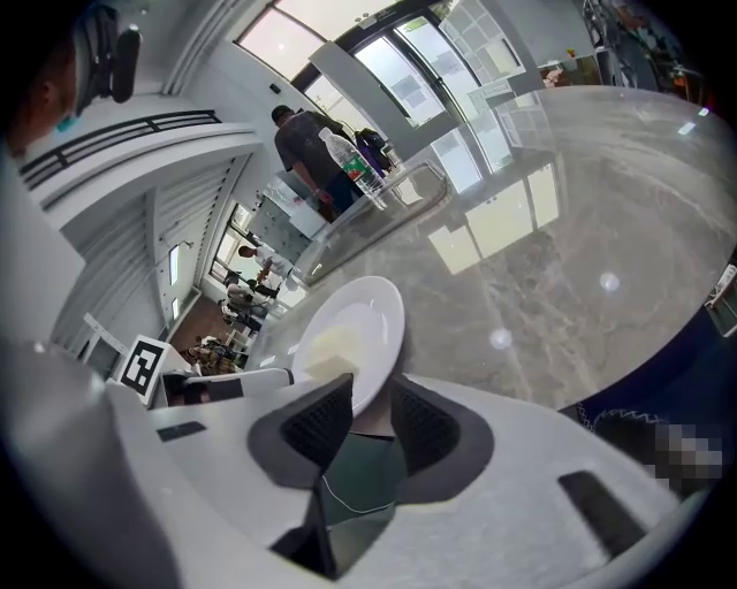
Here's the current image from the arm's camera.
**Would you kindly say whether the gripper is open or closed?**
The gripper is open, with a gap between its two dark jaws.

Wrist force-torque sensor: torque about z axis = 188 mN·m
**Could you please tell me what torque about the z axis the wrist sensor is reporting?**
The wrist sensor is reporting a z-axis torque of 188 mN·m.

**Please report the distance between the lens and the white plate at (361,312). Measure in centimeters.**
18.0

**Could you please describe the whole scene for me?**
A gripper is positioned at the edge of a glossy grey marbled table, close to a white plate with a pale yellowish item on it. A clear bottle with a green and red label stands farther back, near a person in a dark shirt. The surroundings are a bright indoor space with large windows, glass doors, an upper level with a railing and more people in the background.

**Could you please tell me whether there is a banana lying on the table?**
No, there isn't.

